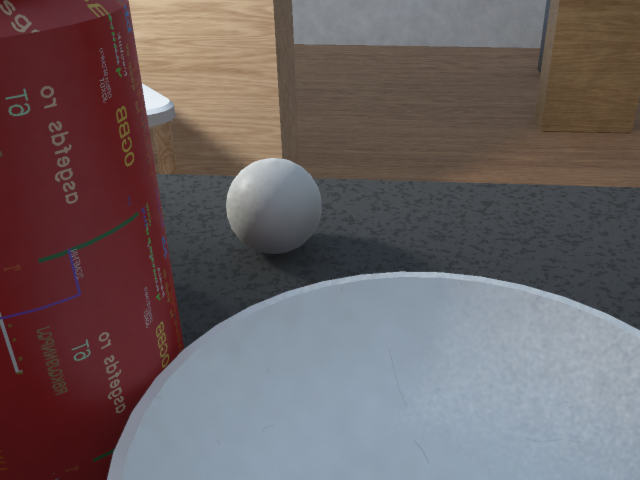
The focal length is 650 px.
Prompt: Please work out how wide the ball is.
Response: 3.6cm.

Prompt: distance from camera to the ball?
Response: 23.9cm.

